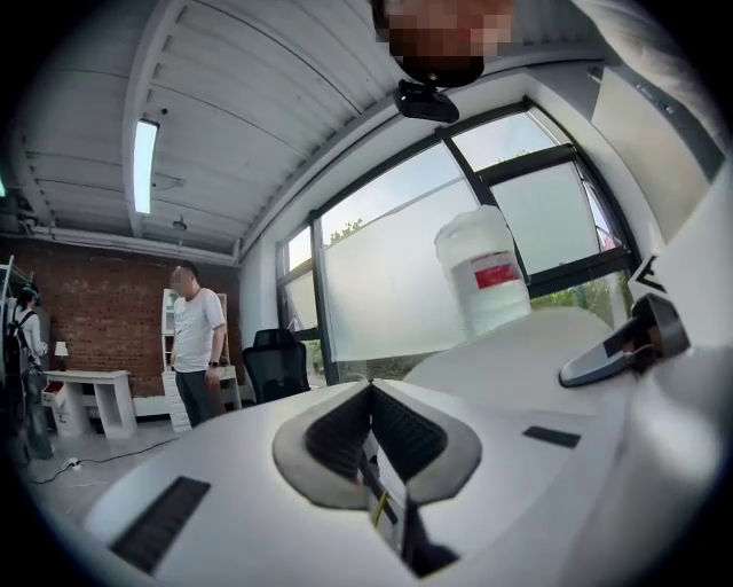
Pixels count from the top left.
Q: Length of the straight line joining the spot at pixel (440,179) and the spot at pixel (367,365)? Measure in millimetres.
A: 1748
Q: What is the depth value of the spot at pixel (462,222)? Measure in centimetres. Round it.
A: 50
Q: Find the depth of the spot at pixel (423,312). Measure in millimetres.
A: 1258
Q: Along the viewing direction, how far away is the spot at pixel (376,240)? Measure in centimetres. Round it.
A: 155
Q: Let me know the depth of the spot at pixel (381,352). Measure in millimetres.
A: 1444
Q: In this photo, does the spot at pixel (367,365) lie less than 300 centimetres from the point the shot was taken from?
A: Yes.
